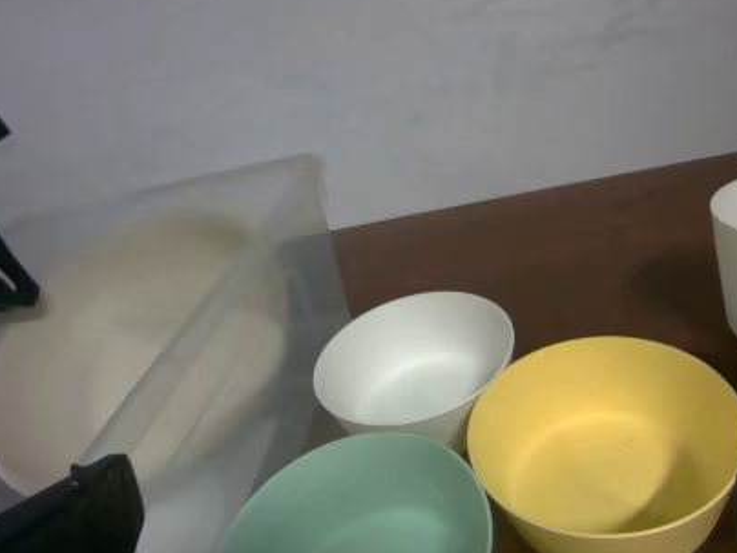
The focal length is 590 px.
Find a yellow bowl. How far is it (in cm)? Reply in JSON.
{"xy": [608, 424], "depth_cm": 31.7}
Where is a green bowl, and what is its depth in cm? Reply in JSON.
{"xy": [362, 528], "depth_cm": 29.6}
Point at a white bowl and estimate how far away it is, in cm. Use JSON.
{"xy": [411, 364], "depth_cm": 40.2}
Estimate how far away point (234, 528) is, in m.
0.261
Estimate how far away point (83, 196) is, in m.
0.665
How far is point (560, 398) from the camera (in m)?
0.319
